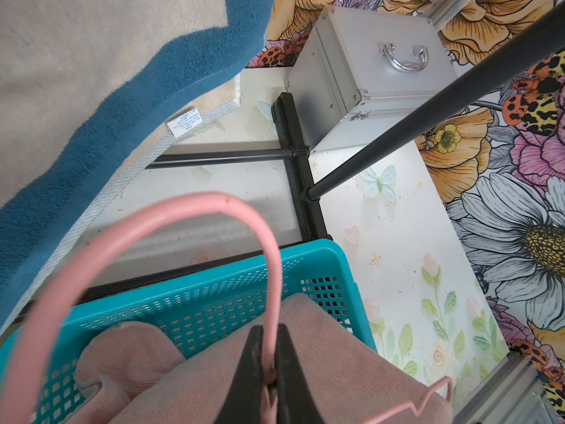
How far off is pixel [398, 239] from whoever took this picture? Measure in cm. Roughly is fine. Roughly 51 cm
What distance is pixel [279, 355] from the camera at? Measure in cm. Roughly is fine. Roughly 8 cm
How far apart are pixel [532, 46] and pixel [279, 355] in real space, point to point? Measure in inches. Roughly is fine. Roughly 9 in
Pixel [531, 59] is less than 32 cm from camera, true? Yes
